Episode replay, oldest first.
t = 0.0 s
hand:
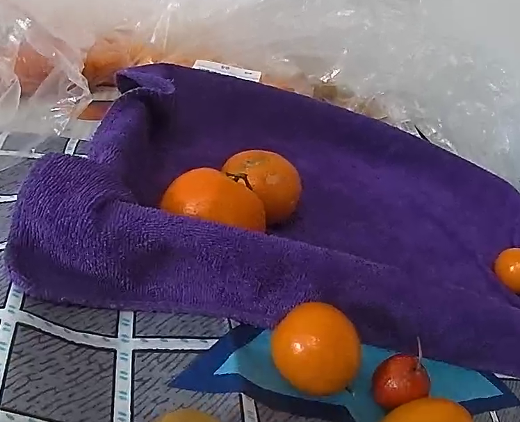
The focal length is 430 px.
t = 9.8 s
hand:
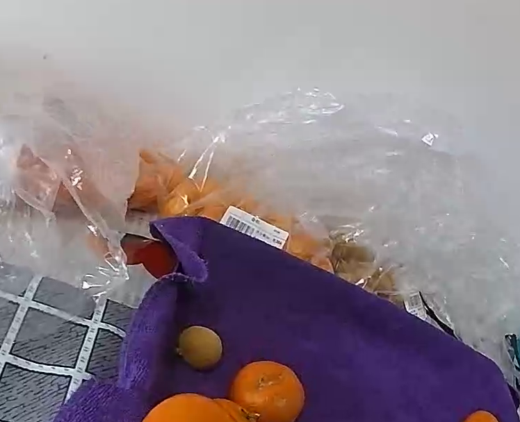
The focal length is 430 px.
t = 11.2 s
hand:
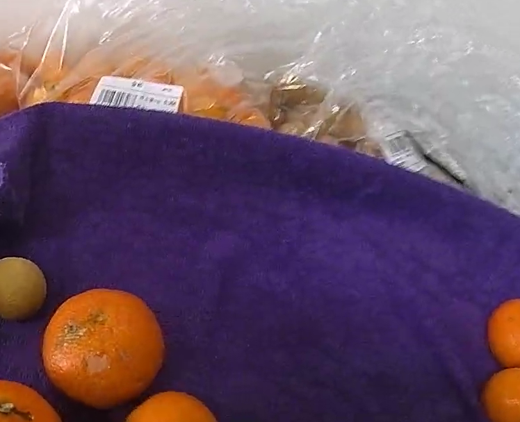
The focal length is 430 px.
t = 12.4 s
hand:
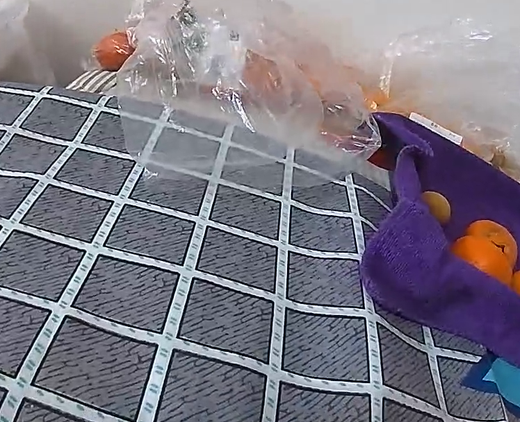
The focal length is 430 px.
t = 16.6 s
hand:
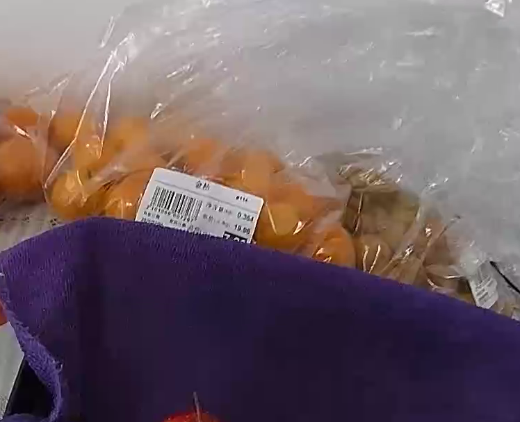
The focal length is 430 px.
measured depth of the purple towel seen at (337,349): 185 mm.
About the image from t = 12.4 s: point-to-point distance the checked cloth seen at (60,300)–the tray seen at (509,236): 268 mm.
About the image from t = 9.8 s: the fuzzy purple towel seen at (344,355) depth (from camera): 309 mm.
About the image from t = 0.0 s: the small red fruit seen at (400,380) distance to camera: 143 mm.
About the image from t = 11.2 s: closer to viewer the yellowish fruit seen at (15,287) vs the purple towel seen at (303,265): The yellowish fruit.
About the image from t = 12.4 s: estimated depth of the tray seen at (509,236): 254 mm.
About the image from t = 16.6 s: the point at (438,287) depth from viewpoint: 220 mm.
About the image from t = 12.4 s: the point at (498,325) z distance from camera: 201 mm.
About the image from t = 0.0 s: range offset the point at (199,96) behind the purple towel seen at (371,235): 58 mm.
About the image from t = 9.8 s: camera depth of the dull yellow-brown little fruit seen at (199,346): 225 mm.
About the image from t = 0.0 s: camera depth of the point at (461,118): 444 mm.
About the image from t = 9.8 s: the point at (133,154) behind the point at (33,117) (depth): 59 mm.
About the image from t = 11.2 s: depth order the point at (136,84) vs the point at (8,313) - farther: The point at (136,84).
